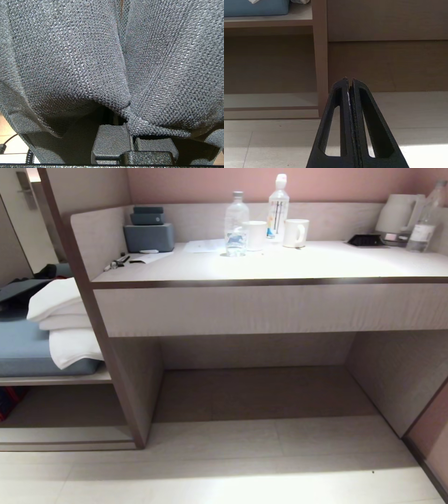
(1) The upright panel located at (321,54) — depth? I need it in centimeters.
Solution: 71.7 cm
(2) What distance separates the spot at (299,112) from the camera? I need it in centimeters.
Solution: 89.0 cm
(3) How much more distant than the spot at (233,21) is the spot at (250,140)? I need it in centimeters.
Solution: 20.9 cm
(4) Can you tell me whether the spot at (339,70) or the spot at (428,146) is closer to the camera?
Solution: The spot at (428,146)
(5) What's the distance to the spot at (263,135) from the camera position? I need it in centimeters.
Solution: 86.4 cm
